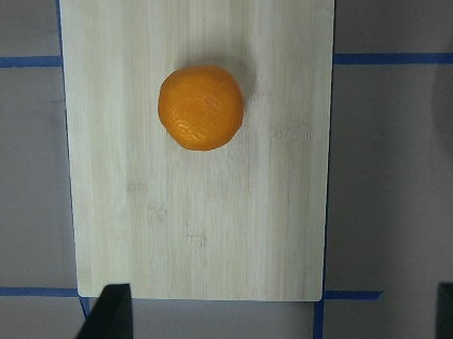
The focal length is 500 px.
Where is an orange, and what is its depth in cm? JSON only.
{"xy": [201, 107], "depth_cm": 38.6}
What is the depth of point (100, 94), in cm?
45.6
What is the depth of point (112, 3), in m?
0.44
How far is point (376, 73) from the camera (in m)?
0.46
